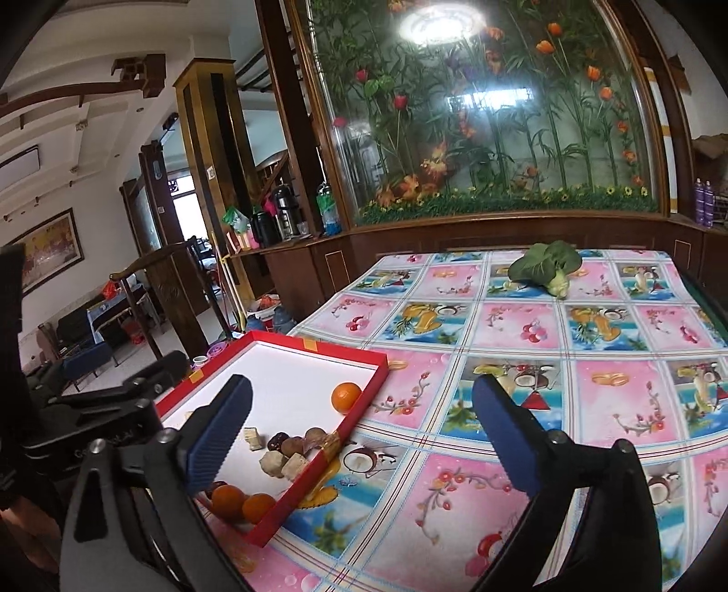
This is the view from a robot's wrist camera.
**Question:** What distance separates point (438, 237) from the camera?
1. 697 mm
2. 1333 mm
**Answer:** 2

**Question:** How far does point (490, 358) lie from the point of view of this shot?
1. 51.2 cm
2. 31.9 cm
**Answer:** 2

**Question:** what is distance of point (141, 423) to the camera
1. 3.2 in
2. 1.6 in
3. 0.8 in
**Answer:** 1

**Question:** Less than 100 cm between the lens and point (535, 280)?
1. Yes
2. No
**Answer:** 1

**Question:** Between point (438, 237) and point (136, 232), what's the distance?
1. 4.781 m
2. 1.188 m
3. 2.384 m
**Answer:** 1

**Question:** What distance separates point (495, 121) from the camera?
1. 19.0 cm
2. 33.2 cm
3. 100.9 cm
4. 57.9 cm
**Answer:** 3

